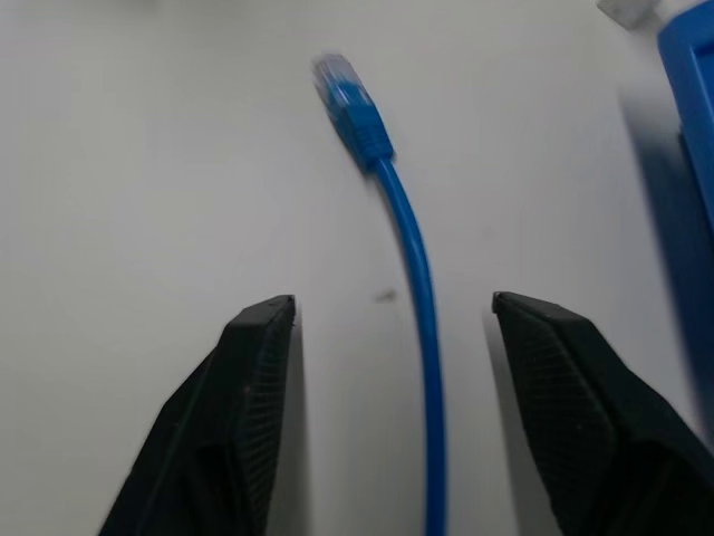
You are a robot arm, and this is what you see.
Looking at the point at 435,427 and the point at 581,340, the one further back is the point at 435,427.
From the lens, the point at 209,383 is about 7 centimeters away.
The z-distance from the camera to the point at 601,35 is 19 centimeters.
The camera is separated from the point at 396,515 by 10 centimeters.
